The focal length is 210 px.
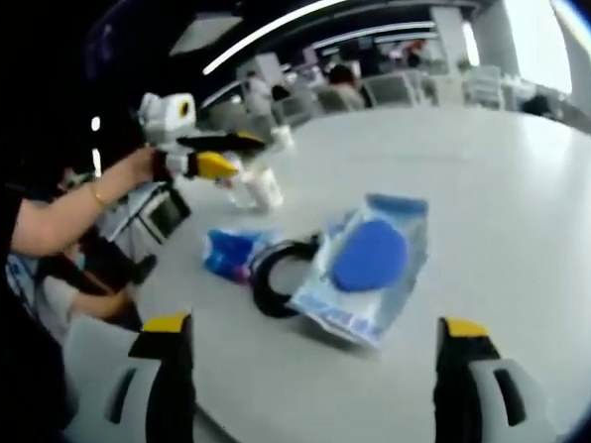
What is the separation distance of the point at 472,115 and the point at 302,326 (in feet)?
2.892

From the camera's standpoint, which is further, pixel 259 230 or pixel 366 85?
pixel 366 85

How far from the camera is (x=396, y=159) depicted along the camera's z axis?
0.424 metres

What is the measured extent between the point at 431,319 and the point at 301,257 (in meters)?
0.191

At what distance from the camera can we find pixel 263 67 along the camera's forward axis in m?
3.583

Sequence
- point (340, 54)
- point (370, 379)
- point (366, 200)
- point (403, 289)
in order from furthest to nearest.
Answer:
point (340, 54), point (366, 200), point (403, 289), point (370, 379)

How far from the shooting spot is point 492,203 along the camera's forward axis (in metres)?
0.221

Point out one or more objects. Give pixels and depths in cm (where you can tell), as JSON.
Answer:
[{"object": "small white bottle", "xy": [263, 187], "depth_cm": 40.6}, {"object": "smaller blue packet", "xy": [233, 252], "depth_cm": 34.8}, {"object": "black coiled ring", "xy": [273, 276]}]

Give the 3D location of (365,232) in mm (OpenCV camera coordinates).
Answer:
(89, 14, 258)

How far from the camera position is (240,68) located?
3.645 metres

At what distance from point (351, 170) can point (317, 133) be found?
0.441m

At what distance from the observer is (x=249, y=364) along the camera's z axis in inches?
7.73

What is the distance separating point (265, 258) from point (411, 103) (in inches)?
73.96

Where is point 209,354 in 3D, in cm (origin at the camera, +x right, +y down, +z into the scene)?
(-11.7, 17.3, 22.1)

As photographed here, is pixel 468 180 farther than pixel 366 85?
No

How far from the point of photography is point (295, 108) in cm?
266.2

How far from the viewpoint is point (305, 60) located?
8.712 ft

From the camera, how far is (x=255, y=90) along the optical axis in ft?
9.336
